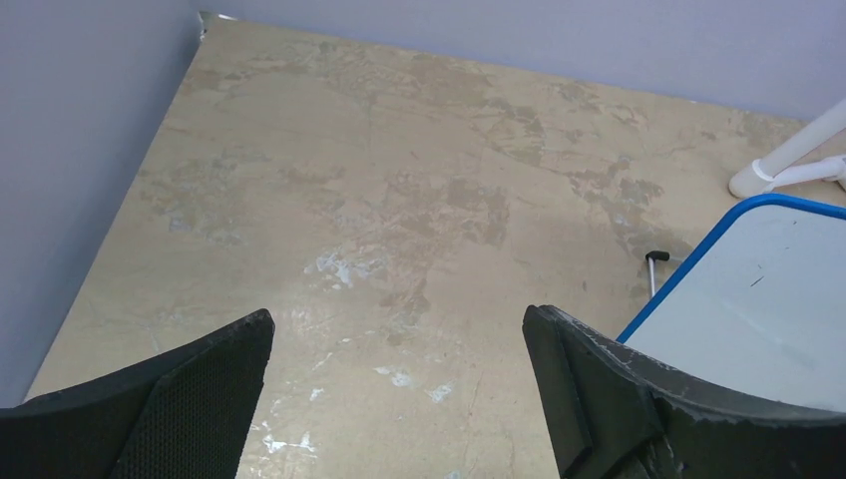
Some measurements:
[request] fingertips—the whiteboard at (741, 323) distance?
A) 30.6 centimeters
B) 15.7 centimeters
[reply] A
